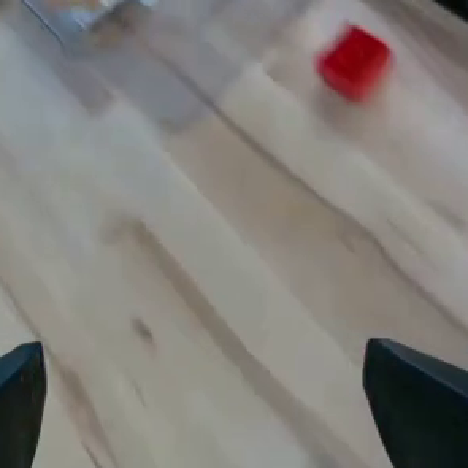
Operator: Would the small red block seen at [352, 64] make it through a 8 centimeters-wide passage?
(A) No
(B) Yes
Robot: (B)
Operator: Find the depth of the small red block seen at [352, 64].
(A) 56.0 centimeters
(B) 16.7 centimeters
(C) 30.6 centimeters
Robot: (C)
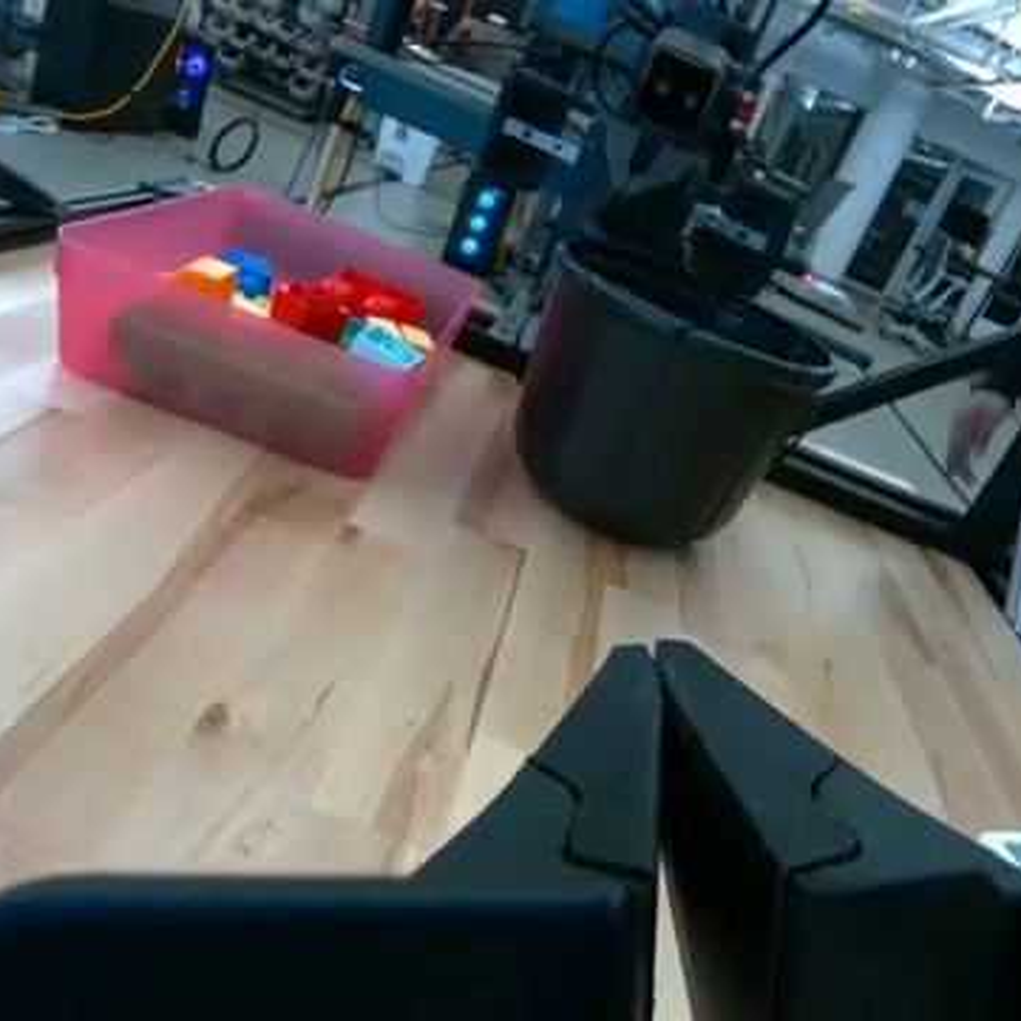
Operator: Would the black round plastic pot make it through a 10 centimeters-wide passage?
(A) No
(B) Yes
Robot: (A)
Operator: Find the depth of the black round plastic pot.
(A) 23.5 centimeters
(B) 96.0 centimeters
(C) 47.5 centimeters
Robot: (C)
